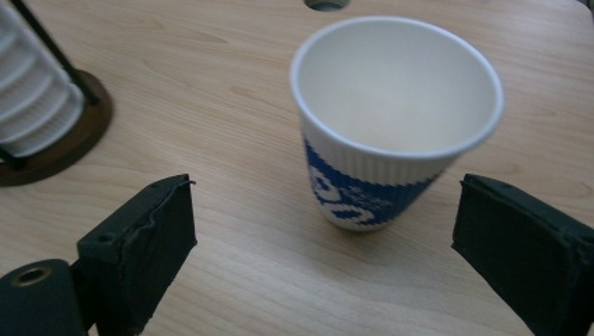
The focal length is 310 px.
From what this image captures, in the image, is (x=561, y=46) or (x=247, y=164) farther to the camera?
(x=561, y=46)

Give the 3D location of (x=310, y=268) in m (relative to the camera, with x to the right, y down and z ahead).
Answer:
(0.008, 0.055, 0.167)

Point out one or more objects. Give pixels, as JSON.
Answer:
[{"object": "paper cup", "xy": [391, 126]}]

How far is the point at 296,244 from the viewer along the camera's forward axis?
0.575 ft

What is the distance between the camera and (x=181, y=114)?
9.14 inches

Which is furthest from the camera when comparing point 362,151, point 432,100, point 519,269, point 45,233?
point 45,233

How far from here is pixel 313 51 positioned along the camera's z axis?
0.128 metres

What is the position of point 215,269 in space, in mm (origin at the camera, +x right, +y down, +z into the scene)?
(-45, 57, 169)

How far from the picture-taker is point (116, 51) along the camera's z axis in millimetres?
278

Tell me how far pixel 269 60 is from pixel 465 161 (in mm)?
174

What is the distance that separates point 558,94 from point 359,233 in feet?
0.648

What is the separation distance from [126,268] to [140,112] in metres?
0.206

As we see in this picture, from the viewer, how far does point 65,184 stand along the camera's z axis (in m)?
0.201

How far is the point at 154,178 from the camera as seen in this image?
7.91 inches

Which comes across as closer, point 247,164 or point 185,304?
point 185,304

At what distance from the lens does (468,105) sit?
0.125m

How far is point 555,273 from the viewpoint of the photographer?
0.064 meters

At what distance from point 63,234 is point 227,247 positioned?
10.1 centimetres
